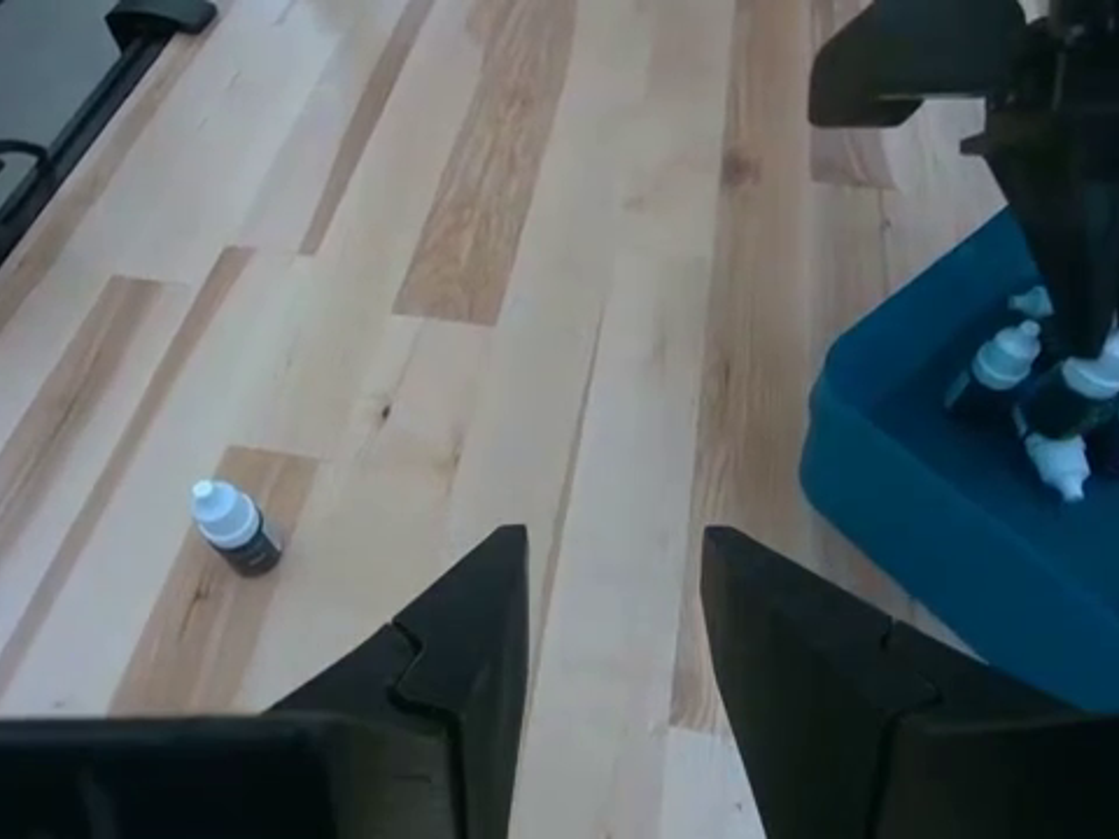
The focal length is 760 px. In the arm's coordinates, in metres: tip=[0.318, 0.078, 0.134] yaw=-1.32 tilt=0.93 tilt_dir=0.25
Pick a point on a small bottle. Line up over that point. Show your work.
Small bottle: at (238, 534)
Spot straight below the gripper: (572, 745)
Offset right in the picture ≈ -0.107 m
Offset up in the picture ≈ 0.057 m
Picture right, in the arm's axes = (cos(yaw), sin(yaw)) = (cos(-1.32), sin(-1.32)) = (0.248, -0.969)
Picture up, in the arm's axes = (-sin(yaw), cos(yaw)) = (0.969, 0.248)
Move = offset right * picture right + offset up * picture up = -0.107 * (0.248, -0.969) + 0.057 * (0.969, 0.248) = (0.029, 0.118) m
Target = tip + move = (0.318, 0.078) + (0.029, 0.118) = (0.347, 0.196) m
Distance to move = sqrt(0.029^2 + 0.118^2) = 0.122 m
Lined up before the move (within 0.02 m)? 0.122 >= 0.02, so no
